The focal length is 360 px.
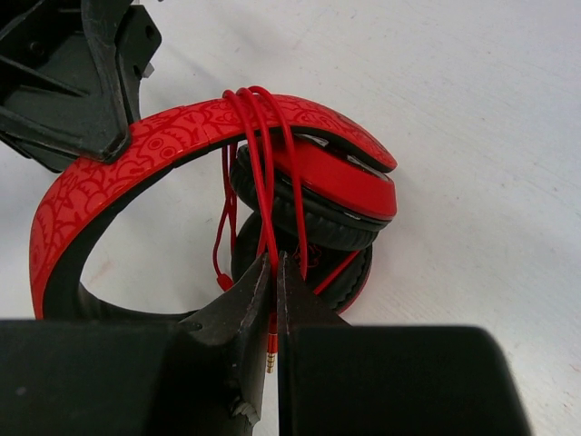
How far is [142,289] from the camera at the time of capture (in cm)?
29.4

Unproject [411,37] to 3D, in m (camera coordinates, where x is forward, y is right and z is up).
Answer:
(0.317, 0.109, 0.167)

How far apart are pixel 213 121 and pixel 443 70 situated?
0.240m

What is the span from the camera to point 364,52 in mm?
325

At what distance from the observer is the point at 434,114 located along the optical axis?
0.283 metres

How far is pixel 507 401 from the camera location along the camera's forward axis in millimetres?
29

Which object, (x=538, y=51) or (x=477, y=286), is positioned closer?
(x=477, y=286)

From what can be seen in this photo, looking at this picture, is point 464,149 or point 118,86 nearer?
point 118,86

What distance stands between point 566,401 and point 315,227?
0.175 metres

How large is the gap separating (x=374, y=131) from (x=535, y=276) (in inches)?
6.11

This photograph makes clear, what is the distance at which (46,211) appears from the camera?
137 millimetres

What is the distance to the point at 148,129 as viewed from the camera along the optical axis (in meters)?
0.138

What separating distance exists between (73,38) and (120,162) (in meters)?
0.087

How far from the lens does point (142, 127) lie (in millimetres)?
140

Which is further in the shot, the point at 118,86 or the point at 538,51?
the point at 538,51

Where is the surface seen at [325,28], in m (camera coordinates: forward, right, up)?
(0.348, 0.034, 0.192)

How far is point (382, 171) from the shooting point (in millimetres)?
198
